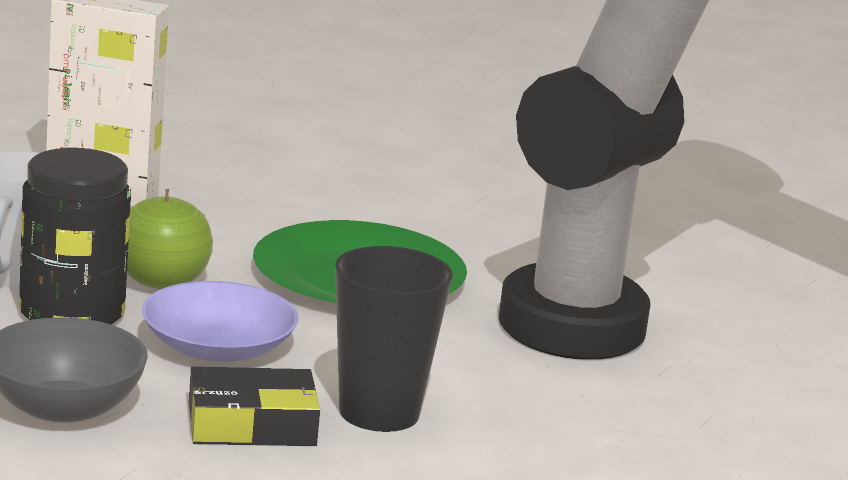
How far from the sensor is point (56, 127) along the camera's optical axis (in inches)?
72.66

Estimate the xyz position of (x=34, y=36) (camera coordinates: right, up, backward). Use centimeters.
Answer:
(-41.1, 21.5, -226.5)

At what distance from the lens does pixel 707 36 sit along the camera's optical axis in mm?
2515

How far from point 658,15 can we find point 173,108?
2.247 feet

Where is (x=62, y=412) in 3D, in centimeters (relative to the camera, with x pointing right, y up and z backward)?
(-24.6, -11.7, -146.0)

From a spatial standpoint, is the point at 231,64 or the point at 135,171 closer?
the point at 135,171

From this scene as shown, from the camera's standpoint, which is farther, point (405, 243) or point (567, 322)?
point (405, 243)

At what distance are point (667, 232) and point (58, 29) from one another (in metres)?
0.566

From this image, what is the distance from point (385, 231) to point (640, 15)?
1.199ft

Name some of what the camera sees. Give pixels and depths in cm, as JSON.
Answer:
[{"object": "cup", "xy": [387, 333], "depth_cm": 148.3}, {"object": "box", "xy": [253, 406], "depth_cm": 147.4}]

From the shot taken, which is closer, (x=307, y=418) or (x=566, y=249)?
(x=307, y=418)

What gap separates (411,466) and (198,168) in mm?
564

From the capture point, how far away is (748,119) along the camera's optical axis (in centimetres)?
224.8

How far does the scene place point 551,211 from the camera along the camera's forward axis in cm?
166.0

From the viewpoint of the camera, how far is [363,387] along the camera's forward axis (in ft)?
4.948

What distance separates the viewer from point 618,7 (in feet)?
5.164

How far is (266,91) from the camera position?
2.177 meters

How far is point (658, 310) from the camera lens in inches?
69.59
